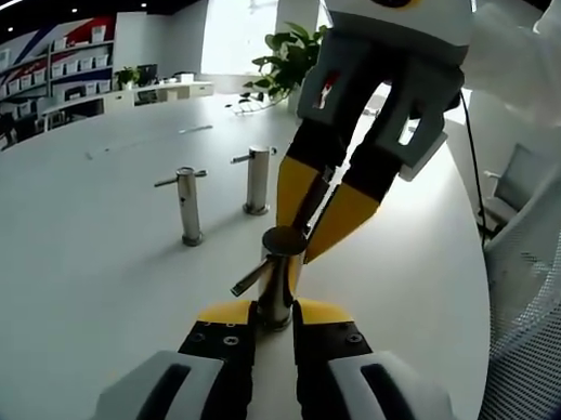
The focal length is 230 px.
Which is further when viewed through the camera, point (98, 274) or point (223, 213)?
point (223, 213)

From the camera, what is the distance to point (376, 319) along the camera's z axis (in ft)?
0.44

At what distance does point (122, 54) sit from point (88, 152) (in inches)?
214.84

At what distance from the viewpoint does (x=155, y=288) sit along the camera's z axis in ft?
0.44

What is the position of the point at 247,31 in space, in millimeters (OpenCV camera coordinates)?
(-485, -2773, 2762)

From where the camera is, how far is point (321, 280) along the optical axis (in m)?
0.16

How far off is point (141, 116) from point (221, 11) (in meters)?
3.98

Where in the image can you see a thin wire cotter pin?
[246, 280]

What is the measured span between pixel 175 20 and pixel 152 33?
0.65 metres

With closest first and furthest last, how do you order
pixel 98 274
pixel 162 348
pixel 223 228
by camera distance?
pixel 162 348
pixel 98 274
pixel 223 228

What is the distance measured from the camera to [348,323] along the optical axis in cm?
8.1

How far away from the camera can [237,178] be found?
0.29 m

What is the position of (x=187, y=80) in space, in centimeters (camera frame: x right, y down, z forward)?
(-154.3, -217.1, 318.6)

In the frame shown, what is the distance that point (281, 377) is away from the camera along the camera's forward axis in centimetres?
9.9

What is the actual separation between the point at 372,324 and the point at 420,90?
0.14 meters

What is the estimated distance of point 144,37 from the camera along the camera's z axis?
347.6cm

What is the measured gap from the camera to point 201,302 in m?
0.13

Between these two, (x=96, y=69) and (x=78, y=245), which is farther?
(x=96, y=69)
